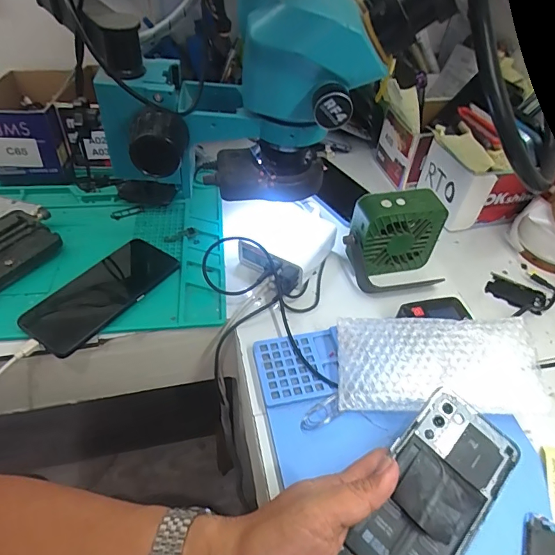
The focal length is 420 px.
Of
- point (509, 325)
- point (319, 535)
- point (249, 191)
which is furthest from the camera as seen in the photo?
point (249, 191)

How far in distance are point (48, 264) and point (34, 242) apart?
38 millimetres

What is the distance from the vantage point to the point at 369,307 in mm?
481

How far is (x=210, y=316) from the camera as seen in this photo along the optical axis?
0.448 metres

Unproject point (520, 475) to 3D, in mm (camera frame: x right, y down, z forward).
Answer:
(201, 164, 350)

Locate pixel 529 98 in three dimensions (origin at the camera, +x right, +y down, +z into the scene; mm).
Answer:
(351, -249, 589)

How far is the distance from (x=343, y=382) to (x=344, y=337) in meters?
0.042

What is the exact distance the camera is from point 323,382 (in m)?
0.394

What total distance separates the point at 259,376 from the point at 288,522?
154 mm

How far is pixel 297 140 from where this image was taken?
408 millimetres

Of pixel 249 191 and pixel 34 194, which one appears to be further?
pixel 34 194

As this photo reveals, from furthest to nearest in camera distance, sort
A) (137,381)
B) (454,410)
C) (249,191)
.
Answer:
(137,381)
(249,191)
(454,410)

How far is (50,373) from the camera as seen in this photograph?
44.9 centimetres

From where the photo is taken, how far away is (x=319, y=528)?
0.825 feet

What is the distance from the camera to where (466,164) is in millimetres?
501

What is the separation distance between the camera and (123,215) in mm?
565

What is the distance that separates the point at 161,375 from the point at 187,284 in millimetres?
113

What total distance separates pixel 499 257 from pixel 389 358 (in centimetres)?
27.1

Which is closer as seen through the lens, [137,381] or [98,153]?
[137,381]

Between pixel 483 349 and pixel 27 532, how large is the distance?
0.382 metres

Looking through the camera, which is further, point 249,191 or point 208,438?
point 208,438

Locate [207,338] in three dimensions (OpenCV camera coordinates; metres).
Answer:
(-0.078, 0.068, 0.469)

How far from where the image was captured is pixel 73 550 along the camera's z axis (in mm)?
279
